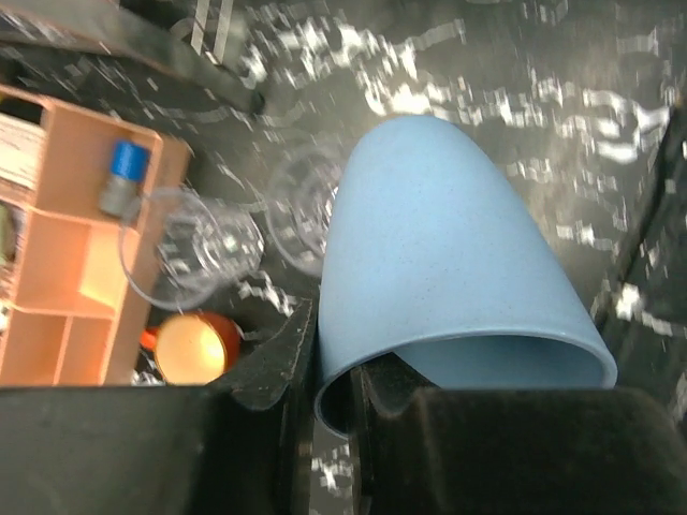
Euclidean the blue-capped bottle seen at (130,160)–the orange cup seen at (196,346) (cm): 17.3
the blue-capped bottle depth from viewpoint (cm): 36.5
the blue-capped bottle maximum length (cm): 6.6
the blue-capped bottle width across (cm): 2.4
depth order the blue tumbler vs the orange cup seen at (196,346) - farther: orange cup
